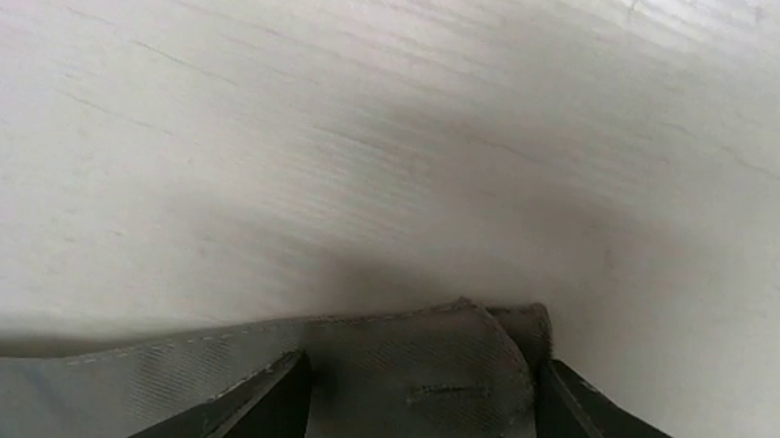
1. Side offset from my fingertips to the clothing at (101, 382)?
8.3cm left
